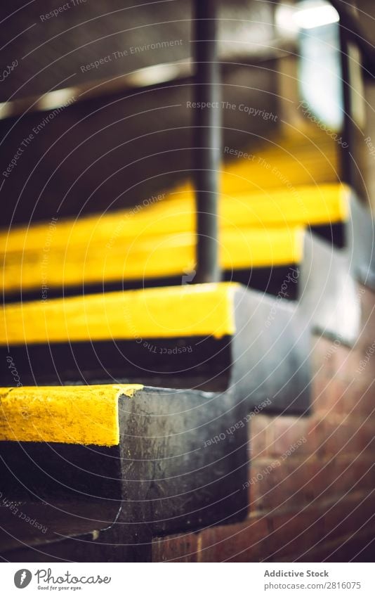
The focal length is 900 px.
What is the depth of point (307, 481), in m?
2.658
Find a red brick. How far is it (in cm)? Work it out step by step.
Position in the image: (234, 542)
Endpoints: (200, 548), (267, 536)
Apparent size = √((267 − 200)² + (548 − 536)²) = 68 px
Physical size ≈ 17.0 cm
Distance = focal length × physical size ÷ apparent size = 900 × 17.0 ÷ 68 = 225.0 cm
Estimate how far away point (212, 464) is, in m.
2.121
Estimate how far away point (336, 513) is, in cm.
289.3
